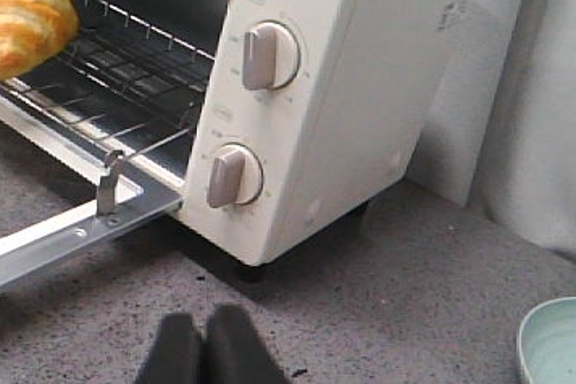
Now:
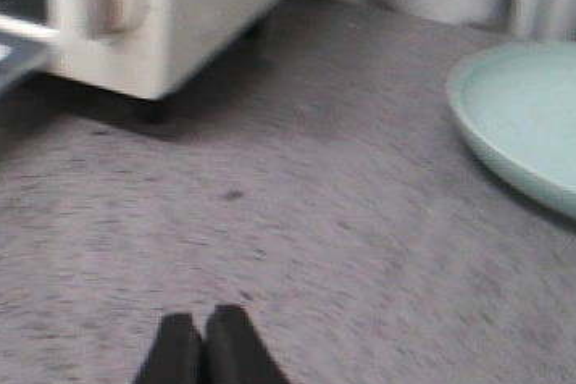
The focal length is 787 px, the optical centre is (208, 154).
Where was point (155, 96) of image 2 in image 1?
[253, 262]
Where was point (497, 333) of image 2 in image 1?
out of view
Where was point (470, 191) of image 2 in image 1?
out of view
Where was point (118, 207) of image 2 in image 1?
hidden
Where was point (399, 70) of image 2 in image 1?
[479, 285]
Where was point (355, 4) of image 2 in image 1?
[457, 205]
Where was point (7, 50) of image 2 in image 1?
[145, 190]
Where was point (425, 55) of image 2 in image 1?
[508, 276]
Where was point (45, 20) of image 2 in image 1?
[183, 171]
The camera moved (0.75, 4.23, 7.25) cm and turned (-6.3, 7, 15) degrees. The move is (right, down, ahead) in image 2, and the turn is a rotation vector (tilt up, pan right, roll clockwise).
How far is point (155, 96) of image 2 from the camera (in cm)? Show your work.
In image 1: (253, 262)
Lens distortion: small
Without the rotation = (253, 262) rotated by (6.3, -7, -15) degrees = (173, 173)
Disparity in y = 173 − 96 = 77 px
Pixels from centre = 173 − 154 = 19 px
Depth = (focal length × move down − pixels from centre × move ahead) / disparity = (787 × 4.23 − 19 × 7.25) / 77 = (3329.01 − 137.75) / 77 = 3191.26 / 77 = 41.4 cm
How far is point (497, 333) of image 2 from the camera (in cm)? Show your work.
In image 1: out of view, so can't triangulate
Depth by eye ≈ 31.4 cm
